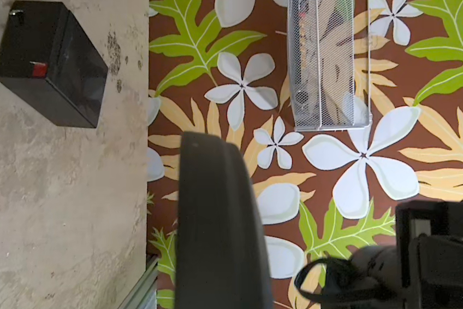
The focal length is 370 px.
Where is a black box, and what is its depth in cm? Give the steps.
Pixel: (52, 67)
Edge pixels: (42, 114), (63, 4)
Size in the image = sqrt((63 - 42)**2 + (114 - 4)**2) = 112 px
True size ~ 9.6 cm
Distance = focal length * true size / size in the image = 370 * 9.6 / 112 = 31.7 cm
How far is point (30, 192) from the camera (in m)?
0.355
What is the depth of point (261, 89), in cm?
73.0
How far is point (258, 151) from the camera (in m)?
0.741
